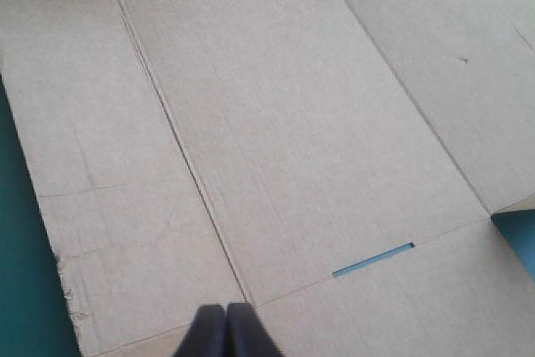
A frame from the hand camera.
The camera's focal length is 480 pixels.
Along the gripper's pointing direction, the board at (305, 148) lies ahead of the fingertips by 23.0cm.
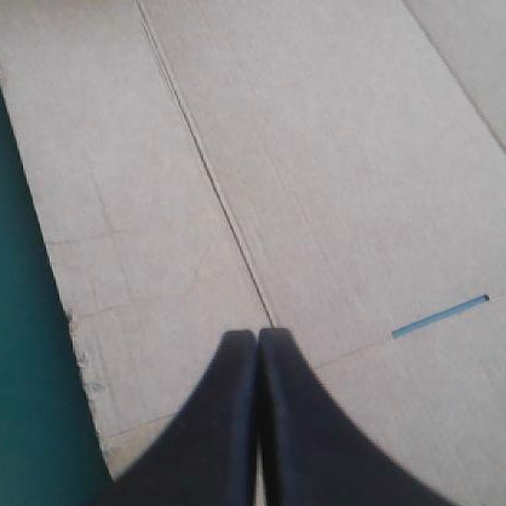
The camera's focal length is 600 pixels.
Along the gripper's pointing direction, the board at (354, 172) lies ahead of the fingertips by 24.0cm.
